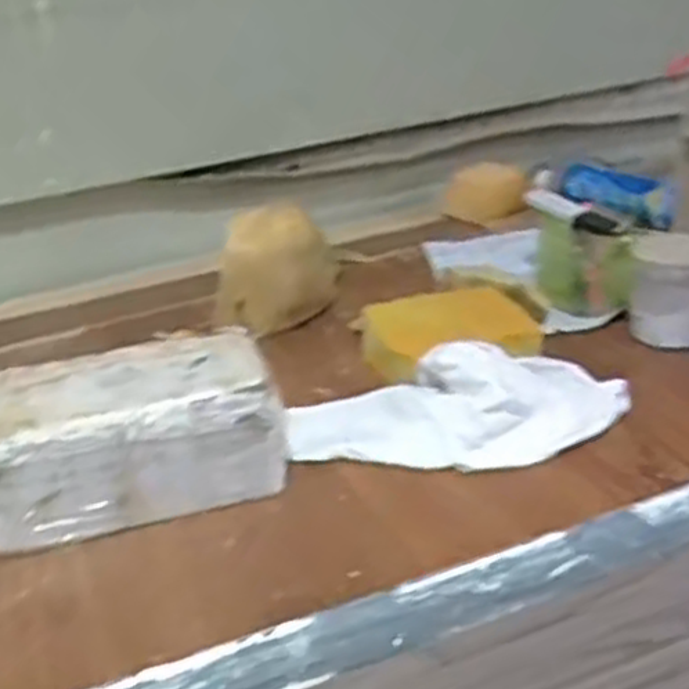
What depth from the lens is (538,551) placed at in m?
0.618

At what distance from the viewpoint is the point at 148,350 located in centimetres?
78.6

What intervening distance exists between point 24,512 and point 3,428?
0.063 meters

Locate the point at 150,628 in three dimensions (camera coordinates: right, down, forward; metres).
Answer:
(-0.126, 0.185, 0.635)

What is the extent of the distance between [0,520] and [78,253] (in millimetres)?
664

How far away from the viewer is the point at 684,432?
0.805 m

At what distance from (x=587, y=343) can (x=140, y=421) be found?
48.2cm

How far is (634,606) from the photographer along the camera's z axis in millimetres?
558

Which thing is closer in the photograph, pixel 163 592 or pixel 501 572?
pixel 501 572

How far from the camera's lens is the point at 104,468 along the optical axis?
70.4 cm

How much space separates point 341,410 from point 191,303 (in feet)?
1.329

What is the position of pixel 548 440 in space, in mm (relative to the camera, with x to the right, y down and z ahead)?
(165, 77, 780)

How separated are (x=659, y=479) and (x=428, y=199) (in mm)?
746

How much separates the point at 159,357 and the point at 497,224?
699mm

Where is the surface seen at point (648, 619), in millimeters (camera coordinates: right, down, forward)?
(173, 156, 549)

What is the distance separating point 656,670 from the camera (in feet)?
1.683

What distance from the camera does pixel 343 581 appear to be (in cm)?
66.7

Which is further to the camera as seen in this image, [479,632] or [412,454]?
[412,454]

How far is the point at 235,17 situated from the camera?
52.25 inches

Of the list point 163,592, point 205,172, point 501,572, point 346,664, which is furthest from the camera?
point 205,172

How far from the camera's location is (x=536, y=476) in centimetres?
76.4

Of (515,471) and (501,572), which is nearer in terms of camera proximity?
(501,572)

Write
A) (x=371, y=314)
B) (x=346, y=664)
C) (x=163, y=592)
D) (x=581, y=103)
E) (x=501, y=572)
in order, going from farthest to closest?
(x=581, y=103) > (x=371, y=314) > (x=163, y=592) > (x=501, y=572) > (x=346, y=664)
